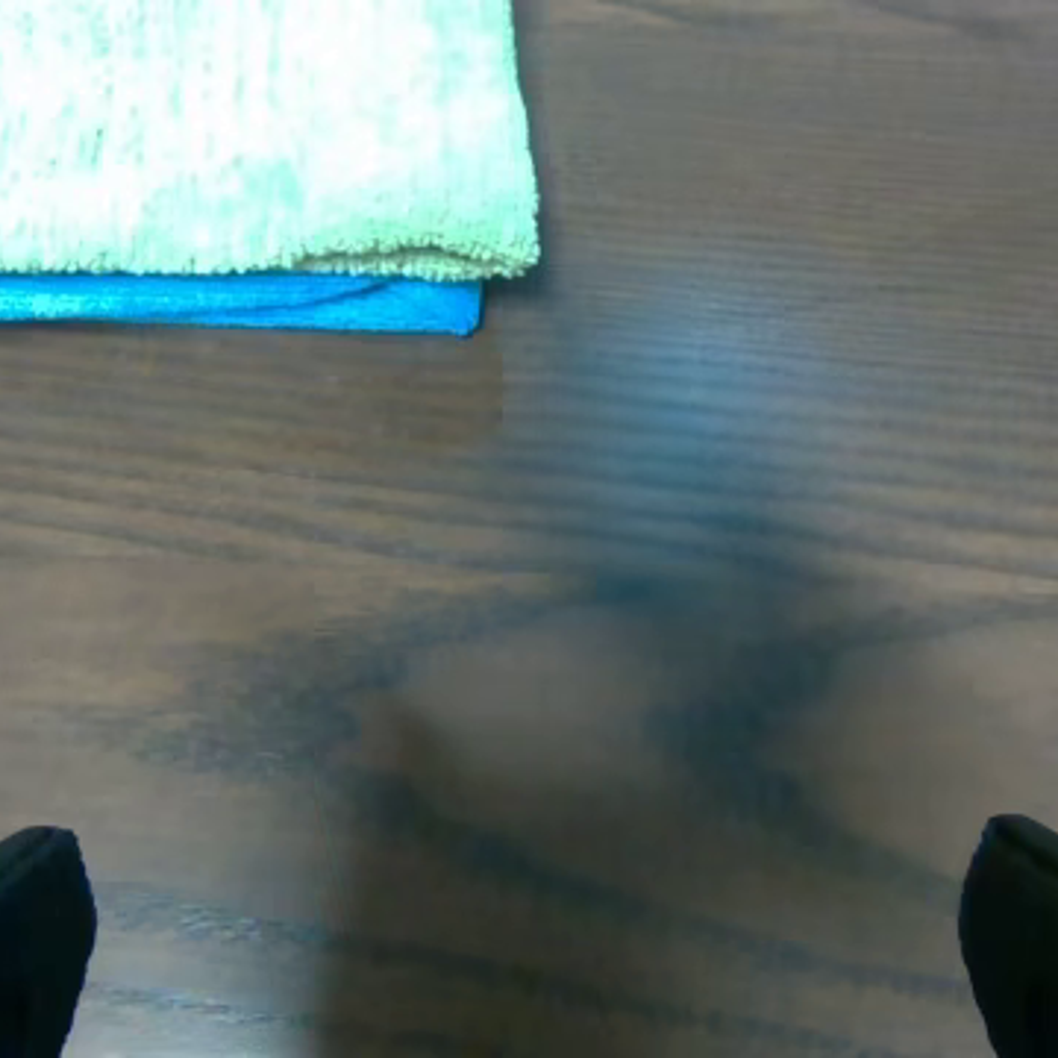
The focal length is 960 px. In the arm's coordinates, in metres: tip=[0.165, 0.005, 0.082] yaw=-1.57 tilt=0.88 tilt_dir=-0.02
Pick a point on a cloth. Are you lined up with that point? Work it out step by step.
Cloth: pixel (139, 136)
Where the gripper would land if it went straight down: (489, 915)
Gap right in the picture ≈ -0.078 m
Gap up in the picture ≈ 0.154 m
Picture right, in the arm's axes = (cos(yaw), sin(yaw)) = (cos(-1.57), sin(-1.57)) = (0.001, -1.000)
Picture up, in the arm's axes = (-sin(yaw), cos(yaw)) = (1.000, 0.001)
Move = gap right * picture right + gap up * picture up = -0.078 * (0.001, -1.000) + 0.154 * (1.000, 0.001) = (0.154, 0.078) m
New position = tip + move = (0.165, 0.005) + (0.154, 0.078) = (0.319, 0.083) m
Distance to move = sqrt(0.154^2 + 0.078^2) = 0.173 m
Lined up (within 0.02 m)? 0.173 >= 0.02, so no
